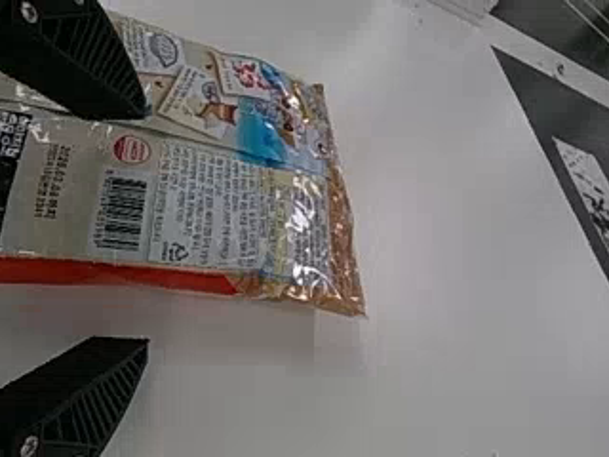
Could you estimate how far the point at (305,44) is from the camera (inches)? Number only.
15.0
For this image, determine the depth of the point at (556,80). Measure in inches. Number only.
124.8
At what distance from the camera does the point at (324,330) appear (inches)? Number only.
9.1
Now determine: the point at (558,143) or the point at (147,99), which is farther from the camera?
point at (558,143)
